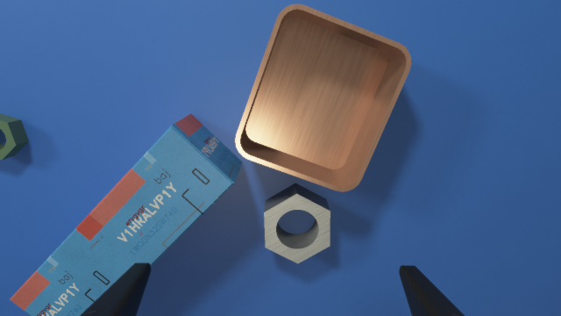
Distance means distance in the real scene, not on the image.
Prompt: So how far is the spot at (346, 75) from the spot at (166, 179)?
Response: 96 mm

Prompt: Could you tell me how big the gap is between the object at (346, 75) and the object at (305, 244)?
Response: 12 mm

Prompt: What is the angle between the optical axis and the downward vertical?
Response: 14 deg

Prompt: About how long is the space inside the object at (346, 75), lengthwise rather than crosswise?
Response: 62 mm

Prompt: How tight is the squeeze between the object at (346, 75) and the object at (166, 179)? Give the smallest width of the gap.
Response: 10 mm

